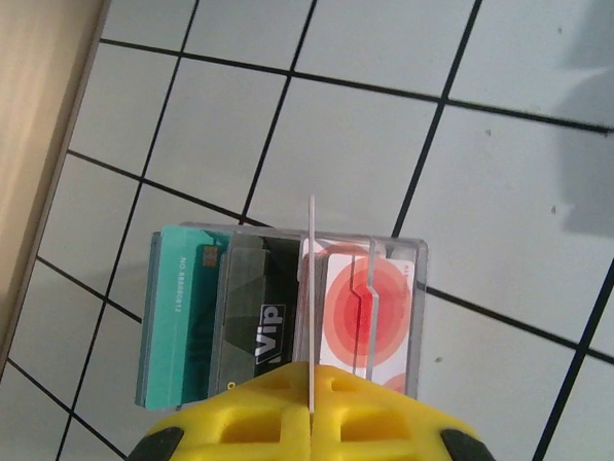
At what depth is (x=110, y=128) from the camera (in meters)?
0.334

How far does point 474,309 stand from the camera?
0.207m

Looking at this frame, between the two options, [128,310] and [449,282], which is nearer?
[449,282]

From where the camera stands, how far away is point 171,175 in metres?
0.302

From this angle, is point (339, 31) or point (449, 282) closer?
point (449, 282)

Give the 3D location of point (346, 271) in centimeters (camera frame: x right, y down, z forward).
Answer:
(1.8, 1.9, 18.8)

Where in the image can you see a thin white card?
[311,287]

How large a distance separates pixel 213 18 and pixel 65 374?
308mm

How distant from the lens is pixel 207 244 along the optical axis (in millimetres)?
210

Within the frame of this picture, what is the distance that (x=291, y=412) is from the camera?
0.069 metres

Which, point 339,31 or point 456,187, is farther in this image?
point 339,31

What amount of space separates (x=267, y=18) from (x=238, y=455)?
283mm

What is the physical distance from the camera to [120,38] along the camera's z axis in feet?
1.109

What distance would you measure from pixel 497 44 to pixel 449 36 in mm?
25

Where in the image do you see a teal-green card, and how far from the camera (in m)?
(180, 319), 0.200 m

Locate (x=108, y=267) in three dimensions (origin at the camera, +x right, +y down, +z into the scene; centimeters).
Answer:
(-15.9, 2.9, 32.1)

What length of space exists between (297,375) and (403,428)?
0.024 m

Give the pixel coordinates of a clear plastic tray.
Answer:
(419,298)

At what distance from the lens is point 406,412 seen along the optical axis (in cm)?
6.9

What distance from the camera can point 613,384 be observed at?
0.181 metres
